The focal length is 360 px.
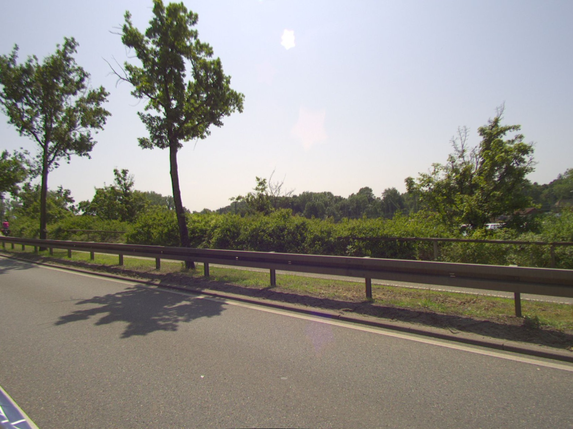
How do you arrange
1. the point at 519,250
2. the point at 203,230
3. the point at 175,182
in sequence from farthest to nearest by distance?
the point at 203,230
the point at 175,182
the point at 519,250

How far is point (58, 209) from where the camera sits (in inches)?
1598

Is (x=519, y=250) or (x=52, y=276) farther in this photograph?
(x=52, y=276)

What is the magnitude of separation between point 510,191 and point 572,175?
1.99 metres

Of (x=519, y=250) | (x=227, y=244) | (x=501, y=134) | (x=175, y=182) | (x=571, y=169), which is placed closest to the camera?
(x=519, y=250)

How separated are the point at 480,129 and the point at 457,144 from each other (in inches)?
40.1

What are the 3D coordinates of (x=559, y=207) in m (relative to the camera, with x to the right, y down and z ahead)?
(7.05, -0.17, 9.54)

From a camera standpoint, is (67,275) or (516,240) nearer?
(516,240)

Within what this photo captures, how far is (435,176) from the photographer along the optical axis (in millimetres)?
11276

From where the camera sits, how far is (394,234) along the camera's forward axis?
951 cm

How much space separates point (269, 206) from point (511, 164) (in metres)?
12.7

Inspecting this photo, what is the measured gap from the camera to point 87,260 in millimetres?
12645

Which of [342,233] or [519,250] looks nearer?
[519,250]

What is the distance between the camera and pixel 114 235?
777 inches

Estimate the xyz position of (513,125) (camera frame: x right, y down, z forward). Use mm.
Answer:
(6546, -2503, 10619)

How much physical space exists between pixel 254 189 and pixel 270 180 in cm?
109

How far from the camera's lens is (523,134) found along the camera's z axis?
10.6 metres

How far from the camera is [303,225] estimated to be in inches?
455

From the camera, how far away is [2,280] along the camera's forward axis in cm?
915

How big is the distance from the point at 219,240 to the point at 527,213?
9.67m

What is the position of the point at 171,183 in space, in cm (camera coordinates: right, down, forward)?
(-308, -81, 946)

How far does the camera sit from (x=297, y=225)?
1155cm

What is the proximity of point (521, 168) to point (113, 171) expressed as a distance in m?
23.9
